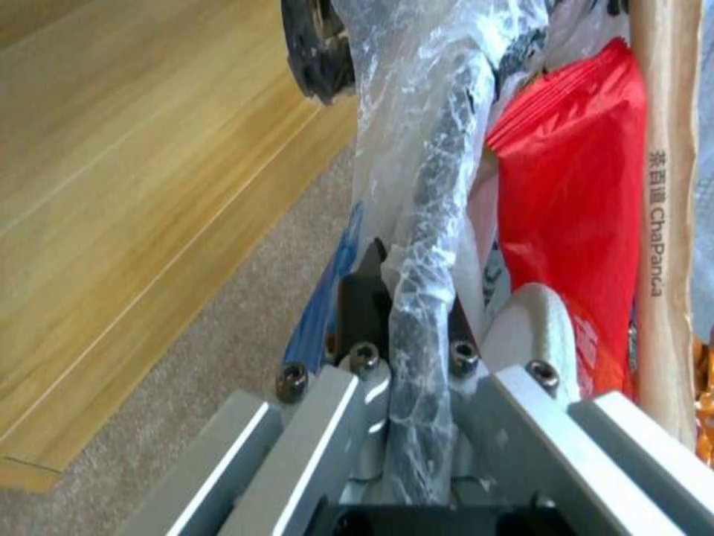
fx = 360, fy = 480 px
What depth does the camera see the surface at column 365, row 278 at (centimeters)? 12.1
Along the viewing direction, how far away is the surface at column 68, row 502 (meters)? 0.321
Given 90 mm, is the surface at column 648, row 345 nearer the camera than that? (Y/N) N
